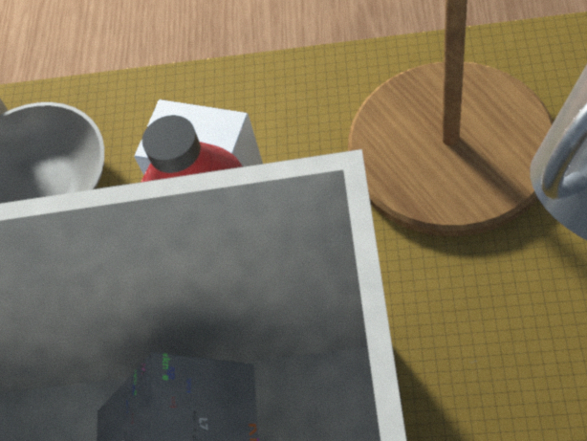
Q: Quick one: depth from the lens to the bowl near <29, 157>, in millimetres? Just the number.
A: 691
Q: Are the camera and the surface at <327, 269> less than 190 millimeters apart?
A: No
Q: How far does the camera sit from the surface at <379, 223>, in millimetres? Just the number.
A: 621
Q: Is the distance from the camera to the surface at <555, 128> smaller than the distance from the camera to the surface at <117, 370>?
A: Yes
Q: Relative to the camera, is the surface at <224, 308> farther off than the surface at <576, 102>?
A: Yes
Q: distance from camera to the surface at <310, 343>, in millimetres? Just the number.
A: 559
